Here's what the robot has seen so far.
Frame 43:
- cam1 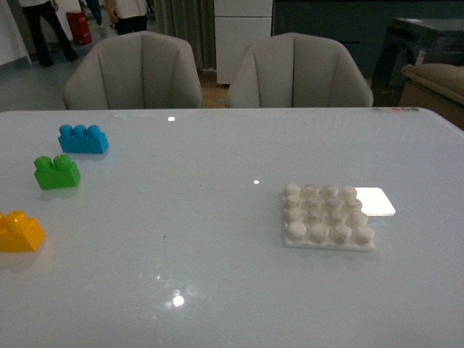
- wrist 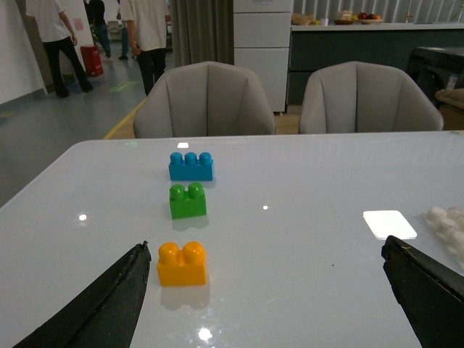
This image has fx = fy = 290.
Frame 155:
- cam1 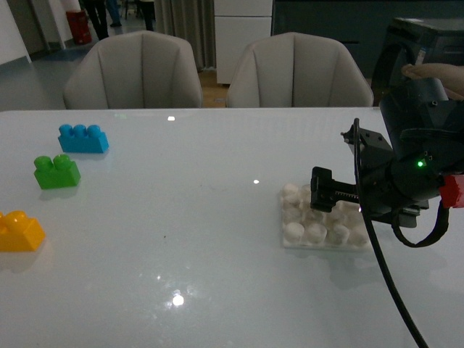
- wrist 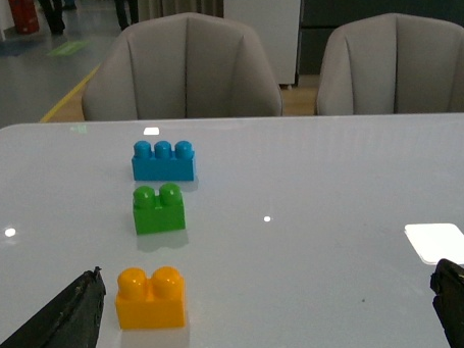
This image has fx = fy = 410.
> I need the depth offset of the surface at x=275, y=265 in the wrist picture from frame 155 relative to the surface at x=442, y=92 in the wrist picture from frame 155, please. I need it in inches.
-20.6 inches
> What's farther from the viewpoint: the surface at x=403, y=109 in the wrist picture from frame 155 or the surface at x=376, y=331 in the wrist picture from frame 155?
The surface at x=403, y=109 in the wrist picture from frame 155
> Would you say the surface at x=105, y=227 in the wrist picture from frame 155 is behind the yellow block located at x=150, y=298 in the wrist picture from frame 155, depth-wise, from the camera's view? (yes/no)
Yes
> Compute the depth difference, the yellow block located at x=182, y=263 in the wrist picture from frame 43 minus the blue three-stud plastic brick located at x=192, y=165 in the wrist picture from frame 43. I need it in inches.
-9.8 inches
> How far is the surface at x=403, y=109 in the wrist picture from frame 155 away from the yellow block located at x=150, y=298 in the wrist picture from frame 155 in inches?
34.9 inches
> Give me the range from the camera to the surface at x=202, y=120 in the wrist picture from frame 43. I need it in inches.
40.9 inches
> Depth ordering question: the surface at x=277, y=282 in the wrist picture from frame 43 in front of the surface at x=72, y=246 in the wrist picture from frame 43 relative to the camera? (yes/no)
Yes
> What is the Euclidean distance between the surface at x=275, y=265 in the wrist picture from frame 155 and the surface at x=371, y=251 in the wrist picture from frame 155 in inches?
4.8 inches
